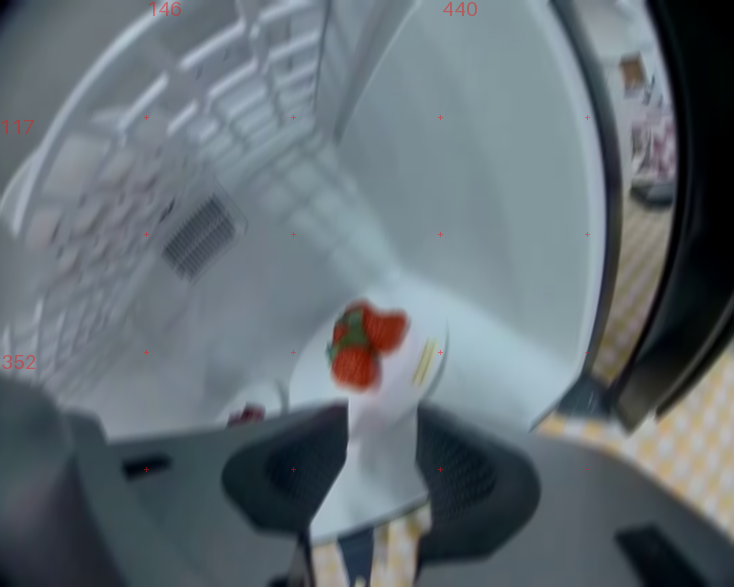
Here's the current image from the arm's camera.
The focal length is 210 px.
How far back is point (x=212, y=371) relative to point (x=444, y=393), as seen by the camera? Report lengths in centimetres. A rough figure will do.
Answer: 11 cm
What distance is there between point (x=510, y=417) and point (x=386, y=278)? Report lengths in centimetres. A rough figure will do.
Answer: 16 cm
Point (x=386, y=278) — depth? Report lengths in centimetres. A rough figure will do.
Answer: 21 cm
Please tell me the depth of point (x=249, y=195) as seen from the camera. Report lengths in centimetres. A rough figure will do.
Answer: 17 cm
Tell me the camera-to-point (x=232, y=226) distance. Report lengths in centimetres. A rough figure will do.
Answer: 18 cm
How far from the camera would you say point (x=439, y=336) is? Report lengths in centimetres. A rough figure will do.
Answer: 13 cm
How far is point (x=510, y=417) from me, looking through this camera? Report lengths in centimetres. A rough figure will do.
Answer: 8 cm
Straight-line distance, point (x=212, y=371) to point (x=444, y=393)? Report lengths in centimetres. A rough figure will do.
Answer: 26 cm
